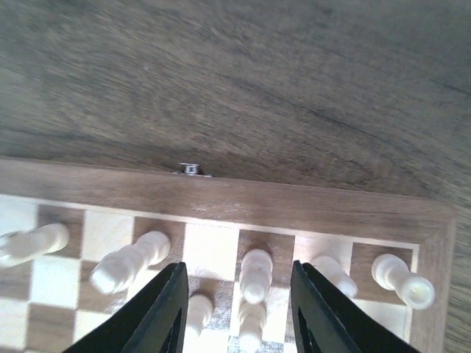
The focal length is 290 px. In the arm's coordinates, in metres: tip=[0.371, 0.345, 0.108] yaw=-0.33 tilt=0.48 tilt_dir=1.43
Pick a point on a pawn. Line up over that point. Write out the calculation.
Pawn: pixel (414, 290)
Where the gripper would land: (250, 242)
Error right in the picture ≈ 0.071 m
Error up in the picture ≈ -0.013 m
Picture right, in the arm's axes = (cos(yaw), sin(yaw)) = (cos(-0.33), sin(-0.33)) = (0.946, -0.324)
Picture up, in the arm's axes = (-sin(yaw), cos(yaw)) = (0.324, 0.946)
Move = error right * picture right + error up * picture up = 0.071 * (0.946, -0.324) + (-0.013) * (0.324, 0.946) = (0.063, -0.035) m
Goal = tip + move = (0.371, 0.345) + (0.063, -0.035) = (0.434, 0.310) m
Length of the move = sqrt(0.063^2 + (-0.035)^2) = 0.072 m
Lined up to begin with (within 0.02 m)? 0.072 >= 0.02, so no
